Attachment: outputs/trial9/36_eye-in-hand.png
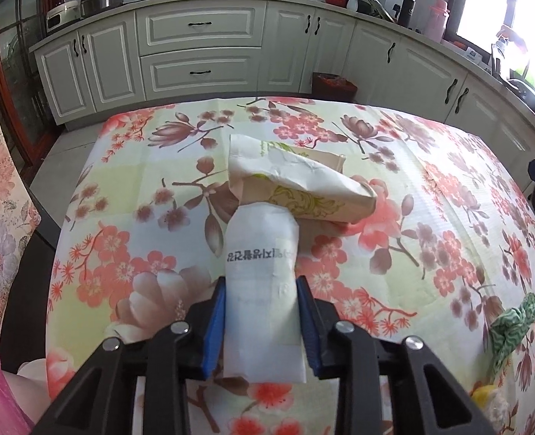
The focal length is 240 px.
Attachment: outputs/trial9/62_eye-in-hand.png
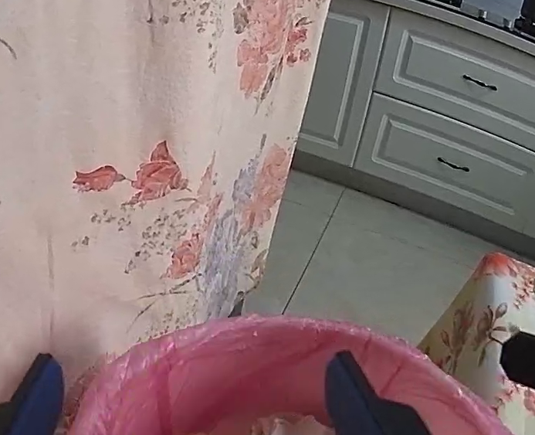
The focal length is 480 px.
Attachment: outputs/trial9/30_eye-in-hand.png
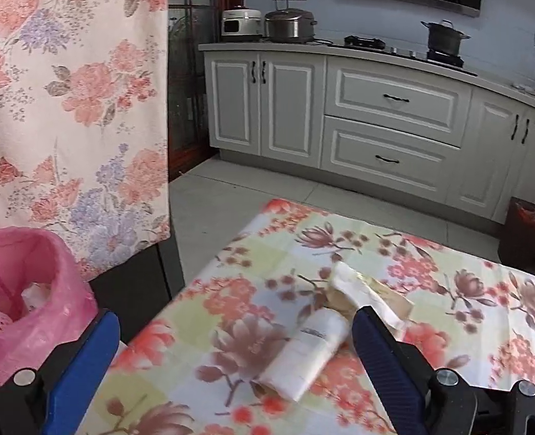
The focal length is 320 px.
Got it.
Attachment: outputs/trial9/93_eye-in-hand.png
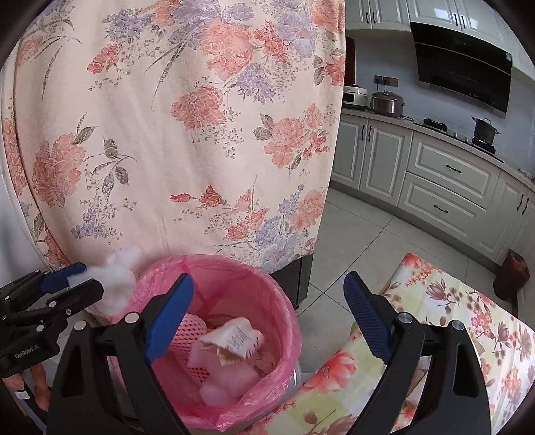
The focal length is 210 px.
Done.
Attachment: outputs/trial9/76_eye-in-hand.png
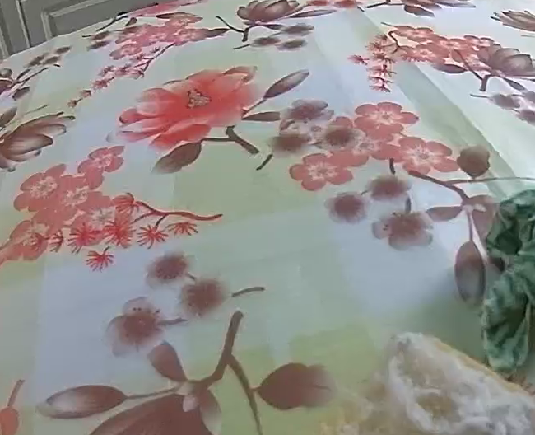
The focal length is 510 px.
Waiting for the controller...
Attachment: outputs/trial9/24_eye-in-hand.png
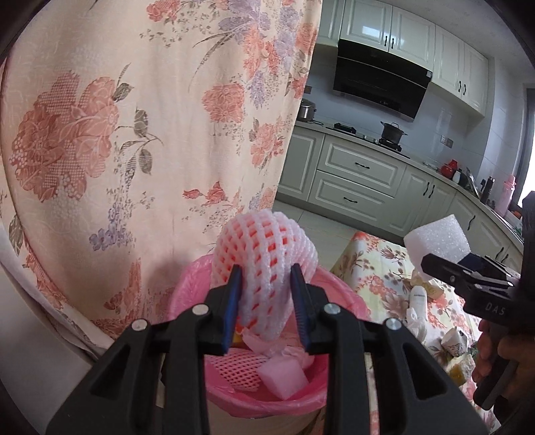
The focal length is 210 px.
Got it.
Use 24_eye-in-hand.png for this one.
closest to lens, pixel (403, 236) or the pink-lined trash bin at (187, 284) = The pink-lined trash bin at (187, 284)
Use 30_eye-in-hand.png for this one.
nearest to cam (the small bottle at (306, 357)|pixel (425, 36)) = The small bottle at (306, 357)
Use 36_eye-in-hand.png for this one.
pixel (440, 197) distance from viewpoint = 8.3 inches
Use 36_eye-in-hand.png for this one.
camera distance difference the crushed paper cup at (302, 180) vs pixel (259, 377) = 1.6 inches
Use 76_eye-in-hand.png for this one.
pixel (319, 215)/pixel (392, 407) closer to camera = Pixel (392, 407)
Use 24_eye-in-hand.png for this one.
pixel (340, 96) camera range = 69.9 inches
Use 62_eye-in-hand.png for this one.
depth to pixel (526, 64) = 56.6 inches
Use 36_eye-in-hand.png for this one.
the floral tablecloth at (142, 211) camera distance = 6.2 inches
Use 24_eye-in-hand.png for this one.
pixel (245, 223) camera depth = 5.0 inches
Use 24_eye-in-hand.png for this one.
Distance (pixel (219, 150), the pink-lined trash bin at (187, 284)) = 8.1 inches
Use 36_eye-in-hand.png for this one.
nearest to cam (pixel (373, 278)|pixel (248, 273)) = Pixel (248, 273)
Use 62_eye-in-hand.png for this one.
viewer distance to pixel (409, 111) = 66.0 inches
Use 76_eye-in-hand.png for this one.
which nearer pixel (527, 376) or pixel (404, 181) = Pixel (527, 376)
